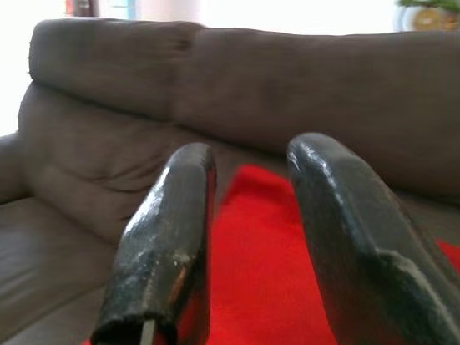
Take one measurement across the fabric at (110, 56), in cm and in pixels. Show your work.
Real span ≈ 20.1 cm
Opposite edges: (100, 103), (119, 21)
Span in the image = √((119 - 100)² + (103 - 21)²) = 84 px
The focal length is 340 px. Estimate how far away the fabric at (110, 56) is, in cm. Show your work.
Depth = focal length × real span / span in the image = 340 × 20.1 / 84 = 81.4 cm
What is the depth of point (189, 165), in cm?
7.6
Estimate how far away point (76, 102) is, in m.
0.898
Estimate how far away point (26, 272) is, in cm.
73.1
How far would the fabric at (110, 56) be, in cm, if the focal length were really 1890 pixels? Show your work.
Depth = focal length × real span / span in the image = 1890 × 20.1 / 84 = 452.2 cm
